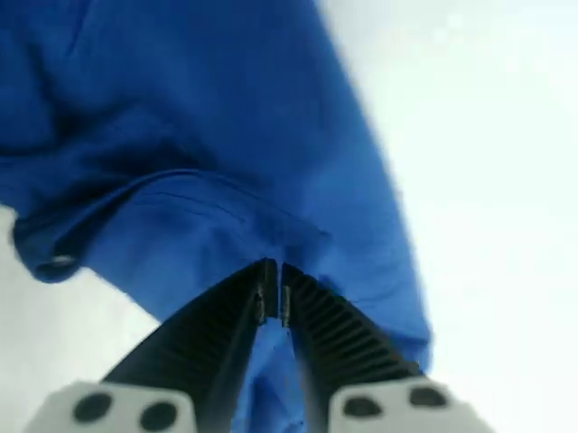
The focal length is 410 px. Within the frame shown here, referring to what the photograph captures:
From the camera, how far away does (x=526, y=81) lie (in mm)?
152

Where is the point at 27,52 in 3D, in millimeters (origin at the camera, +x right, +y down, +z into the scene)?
(-92, -56, 137)

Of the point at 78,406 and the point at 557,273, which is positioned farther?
the point at 557,273

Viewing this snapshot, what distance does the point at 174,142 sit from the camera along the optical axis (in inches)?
5.90

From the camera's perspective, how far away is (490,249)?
0.177 m

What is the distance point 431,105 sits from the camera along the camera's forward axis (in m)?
0.154

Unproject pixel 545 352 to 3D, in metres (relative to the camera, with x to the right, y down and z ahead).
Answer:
(0.121, 0.066, 0.199)

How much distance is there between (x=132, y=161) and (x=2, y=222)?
0.066 meters

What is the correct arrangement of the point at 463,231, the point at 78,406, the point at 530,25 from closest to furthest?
the point at 78,406, the point at 530,25, the point at 463,231

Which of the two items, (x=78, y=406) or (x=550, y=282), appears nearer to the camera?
(x=78, y=406)

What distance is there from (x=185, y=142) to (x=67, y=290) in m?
0.089

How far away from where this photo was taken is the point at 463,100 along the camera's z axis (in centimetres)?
15.4

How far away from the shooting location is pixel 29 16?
0.133 metres

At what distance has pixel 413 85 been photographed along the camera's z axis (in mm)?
151

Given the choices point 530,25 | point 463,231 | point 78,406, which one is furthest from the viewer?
point 463,231

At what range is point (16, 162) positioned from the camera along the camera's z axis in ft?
0.472

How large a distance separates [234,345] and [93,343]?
0.129 meters

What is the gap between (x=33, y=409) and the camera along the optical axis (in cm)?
20.4

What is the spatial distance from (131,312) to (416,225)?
131mm

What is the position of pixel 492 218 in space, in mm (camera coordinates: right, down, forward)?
(82, 1, 172)

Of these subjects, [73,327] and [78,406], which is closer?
[78,406]

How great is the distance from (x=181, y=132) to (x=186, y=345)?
0.279 feet
